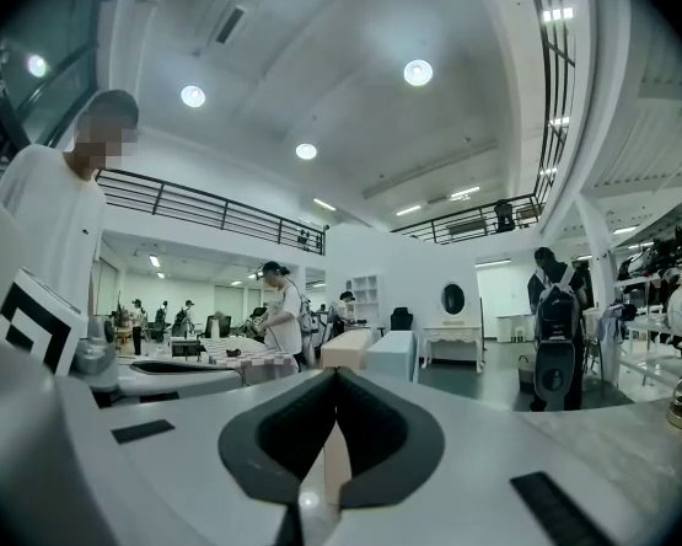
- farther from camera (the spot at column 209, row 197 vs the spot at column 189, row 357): the spot at column 209, row 197
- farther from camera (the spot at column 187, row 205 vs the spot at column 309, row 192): the spot at column 309, row 192
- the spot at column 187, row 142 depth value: 3.22m
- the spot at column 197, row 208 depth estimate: 3.27m
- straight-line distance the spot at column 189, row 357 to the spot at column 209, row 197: 3.45m
